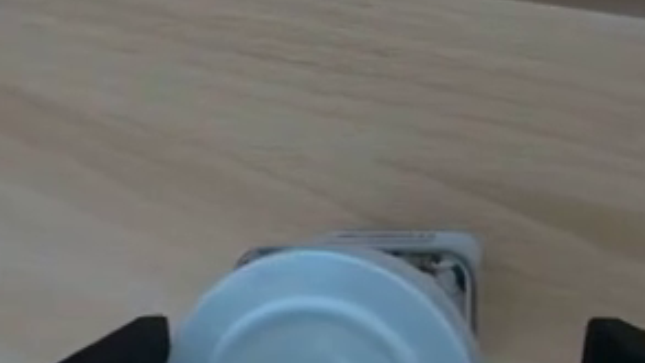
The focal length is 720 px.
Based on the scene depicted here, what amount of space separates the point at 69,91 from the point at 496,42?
0.135 m

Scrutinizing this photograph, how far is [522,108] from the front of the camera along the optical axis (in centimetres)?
19.2

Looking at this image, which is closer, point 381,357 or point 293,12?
point 381,357

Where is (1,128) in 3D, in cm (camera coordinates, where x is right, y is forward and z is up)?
(-10.8, 24.0, 1.8)

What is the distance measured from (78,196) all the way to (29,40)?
0.180 feet

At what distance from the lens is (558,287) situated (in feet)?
0.618

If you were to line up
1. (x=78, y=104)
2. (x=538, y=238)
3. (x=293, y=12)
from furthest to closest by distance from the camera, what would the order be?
(x=78, y=104)
(x=293, y=12)
(x=538, y=238)

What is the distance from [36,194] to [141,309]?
2.12 inches

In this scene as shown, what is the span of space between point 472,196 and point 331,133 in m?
0.044

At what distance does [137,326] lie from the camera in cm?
10.0

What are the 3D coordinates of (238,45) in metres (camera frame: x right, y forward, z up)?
(-0.025, 0.217, 0.041)

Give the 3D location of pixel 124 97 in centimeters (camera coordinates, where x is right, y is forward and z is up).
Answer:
(-6.3, 22.8, 2.6)

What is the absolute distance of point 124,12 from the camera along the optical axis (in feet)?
0.750

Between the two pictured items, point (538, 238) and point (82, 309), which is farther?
point (82, 309)

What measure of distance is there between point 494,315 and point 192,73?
11.4 centimetres

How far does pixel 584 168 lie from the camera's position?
0.187 m

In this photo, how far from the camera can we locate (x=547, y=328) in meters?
0.189

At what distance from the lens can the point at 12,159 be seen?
0.239m

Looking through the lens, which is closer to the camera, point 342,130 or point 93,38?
point 342,130

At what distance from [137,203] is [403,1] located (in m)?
0.102

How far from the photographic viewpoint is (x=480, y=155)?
19.5 cm

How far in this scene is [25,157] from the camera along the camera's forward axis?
237mm

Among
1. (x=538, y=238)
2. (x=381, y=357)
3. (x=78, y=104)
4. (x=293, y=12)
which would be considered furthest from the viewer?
(x=78, y=104)
